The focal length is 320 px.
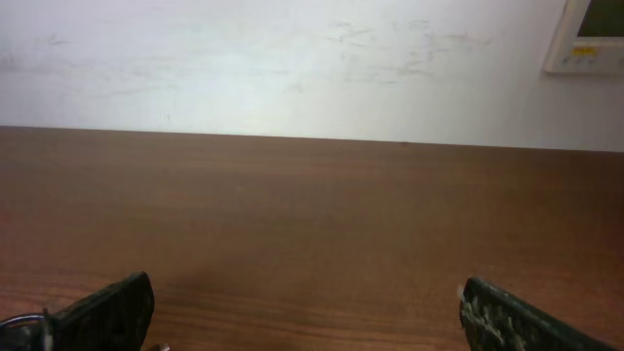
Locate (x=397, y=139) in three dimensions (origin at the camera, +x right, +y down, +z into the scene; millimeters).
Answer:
(172, -69, 618)

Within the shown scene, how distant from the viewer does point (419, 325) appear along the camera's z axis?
0.904 ft

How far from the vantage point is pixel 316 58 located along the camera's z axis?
0.559 m

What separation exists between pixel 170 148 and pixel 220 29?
23.3 centimetres

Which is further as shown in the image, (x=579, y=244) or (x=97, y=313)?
(x=579, y=244)

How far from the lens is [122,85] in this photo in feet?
2.023

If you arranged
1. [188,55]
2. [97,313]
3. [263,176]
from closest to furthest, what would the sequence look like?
[97,313] → [263,176] → [188,55]

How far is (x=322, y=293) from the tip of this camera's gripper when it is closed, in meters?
0.224

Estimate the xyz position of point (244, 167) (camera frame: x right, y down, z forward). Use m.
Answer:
(-0.108, -0.013, 0.528)

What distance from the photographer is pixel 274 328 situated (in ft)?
0.894

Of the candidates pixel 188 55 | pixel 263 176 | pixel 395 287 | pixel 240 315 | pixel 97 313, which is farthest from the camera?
pixel 188 55

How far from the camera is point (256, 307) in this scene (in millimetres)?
290

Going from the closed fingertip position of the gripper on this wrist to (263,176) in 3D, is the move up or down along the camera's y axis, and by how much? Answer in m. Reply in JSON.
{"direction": "up", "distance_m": 0.032}

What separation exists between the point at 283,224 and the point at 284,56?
320mm

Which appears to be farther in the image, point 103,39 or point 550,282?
point 103,39

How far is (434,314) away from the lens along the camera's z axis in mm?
285

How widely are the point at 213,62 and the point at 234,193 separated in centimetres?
27.3

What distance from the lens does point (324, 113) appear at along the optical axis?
606 millimetres

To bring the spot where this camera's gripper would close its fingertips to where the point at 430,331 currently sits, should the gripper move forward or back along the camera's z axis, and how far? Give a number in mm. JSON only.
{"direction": "forward", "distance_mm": 176}

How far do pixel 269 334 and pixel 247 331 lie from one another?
19 millimetres

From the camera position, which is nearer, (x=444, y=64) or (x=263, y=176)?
(x=263, y=176)

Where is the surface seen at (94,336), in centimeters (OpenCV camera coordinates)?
(-4.8, 3.6, 6.9)

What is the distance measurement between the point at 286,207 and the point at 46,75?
58.1cm

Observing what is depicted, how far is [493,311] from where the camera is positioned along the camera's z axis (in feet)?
0.258

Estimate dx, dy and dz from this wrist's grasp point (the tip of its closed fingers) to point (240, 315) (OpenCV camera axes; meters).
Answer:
(-0.062, 0.091, 0.188)

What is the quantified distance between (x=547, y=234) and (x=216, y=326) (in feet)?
1.286

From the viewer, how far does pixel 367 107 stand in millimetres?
593
